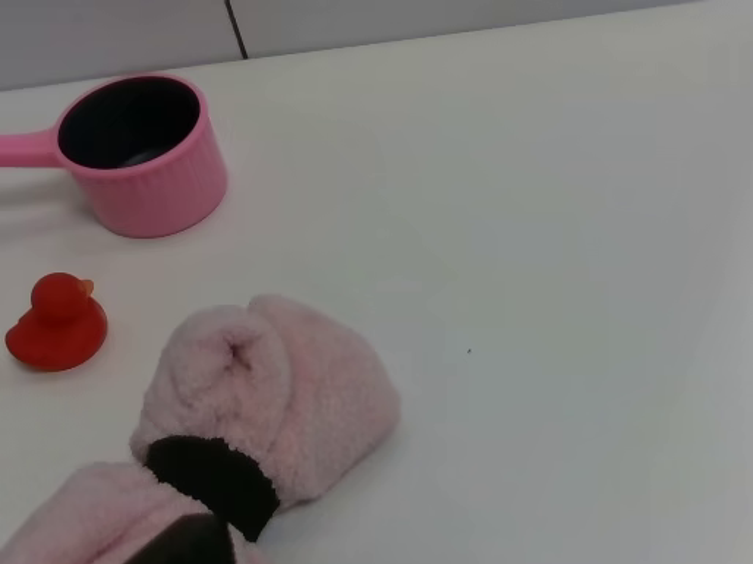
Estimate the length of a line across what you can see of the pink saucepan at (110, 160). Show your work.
Actual size: about 8.8 cm
Endpoints: (91, 92), (132, 237)
Size in the image = sqrt((132 - 91)^2 + (237 - 92)^2) = 151 px
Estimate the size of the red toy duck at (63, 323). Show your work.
Actual size: about 5.2 cm
Endpoints: (37, 369), (87, 281)
Size in the image = sqrt((87 - 37)^2 + (369 - 281)^2) = 101 px
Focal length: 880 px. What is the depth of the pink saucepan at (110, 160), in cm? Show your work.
Distance from the camera = focal length * actual size / size in the image = 880 * 8.8 / 151 = 51.3 cm
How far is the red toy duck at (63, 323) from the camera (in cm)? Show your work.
Distance from the camera = focal length * actual size / size in the image = 880 * 5.2 / 101 = 45.3 cm
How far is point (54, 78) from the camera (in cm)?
63.8
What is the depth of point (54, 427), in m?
0.449
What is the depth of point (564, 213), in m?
0.518
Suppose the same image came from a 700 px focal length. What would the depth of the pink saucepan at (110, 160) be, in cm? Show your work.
Distance from the camera = focal length * actual size / size in the image = 700 * 8.8 / 151 = 40.8 cm
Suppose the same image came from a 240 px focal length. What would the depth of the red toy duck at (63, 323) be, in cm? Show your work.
Distance from the camera = focal length * actual size / size in the image = 240 * 5.2 / 101 = 12.4 cm
